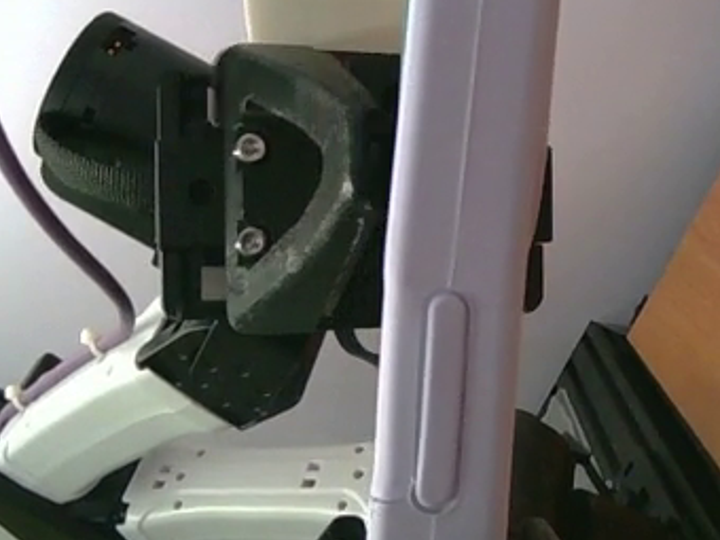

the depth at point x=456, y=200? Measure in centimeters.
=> 6.6
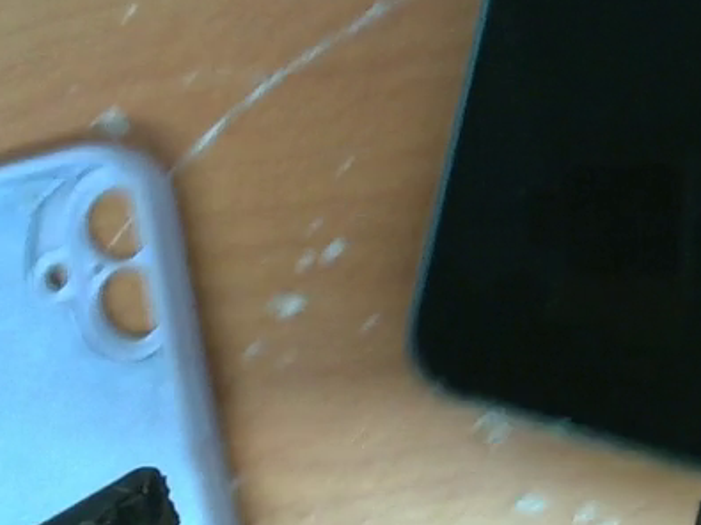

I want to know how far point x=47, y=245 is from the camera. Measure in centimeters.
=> 16.3
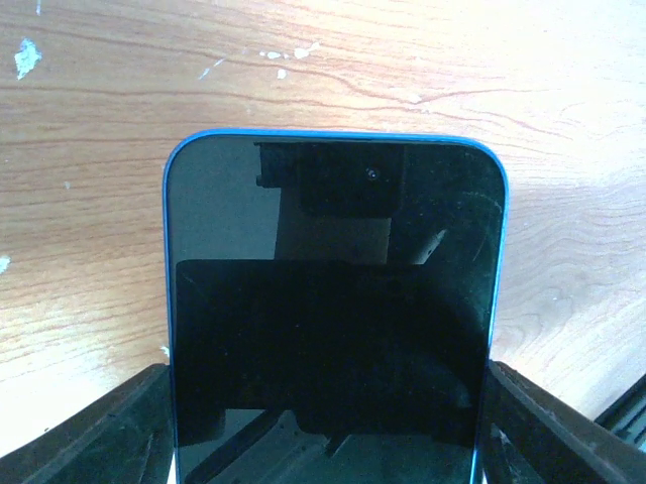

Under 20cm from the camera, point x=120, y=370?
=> yes
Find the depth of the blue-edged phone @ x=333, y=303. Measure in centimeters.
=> 8.7
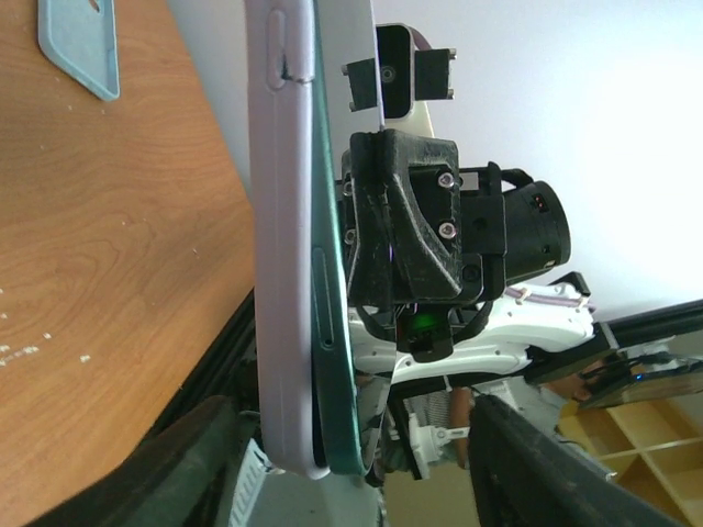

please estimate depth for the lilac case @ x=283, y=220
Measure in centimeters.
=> 7.4
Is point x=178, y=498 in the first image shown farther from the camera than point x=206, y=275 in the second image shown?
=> yes
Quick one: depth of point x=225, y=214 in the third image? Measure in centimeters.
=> 8.3
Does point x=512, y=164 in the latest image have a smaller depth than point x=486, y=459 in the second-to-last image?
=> no
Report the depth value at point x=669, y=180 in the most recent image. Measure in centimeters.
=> 66.3
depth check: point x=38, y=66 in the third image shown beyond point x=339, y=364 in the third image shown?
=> yes
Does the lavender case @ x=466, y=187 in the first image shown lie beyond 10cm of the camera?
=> no
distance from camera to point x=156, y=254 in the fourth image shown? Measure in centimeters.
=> 41.7
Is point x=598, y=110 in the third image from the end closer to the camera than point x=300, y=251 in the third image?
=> no
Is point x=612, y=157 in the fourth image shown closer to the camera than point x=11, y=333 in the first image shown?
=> yes
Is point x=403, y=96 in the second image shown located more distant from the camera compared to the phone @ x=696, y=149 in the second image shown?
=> yes
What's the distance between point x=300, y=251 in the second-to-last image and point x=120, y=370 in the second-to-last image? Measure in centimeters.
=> 11.3
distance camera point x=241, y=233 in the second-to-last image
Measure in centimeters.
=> 8.4
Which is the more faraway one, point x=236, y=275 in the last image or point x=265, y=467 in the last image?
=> point x=236, y=275 in the last image
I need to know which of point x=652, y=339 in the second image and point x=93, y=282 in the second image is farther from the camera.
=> point x=93, y=282 in the second image
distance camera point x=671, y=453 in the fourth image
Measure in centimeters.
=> 336.5
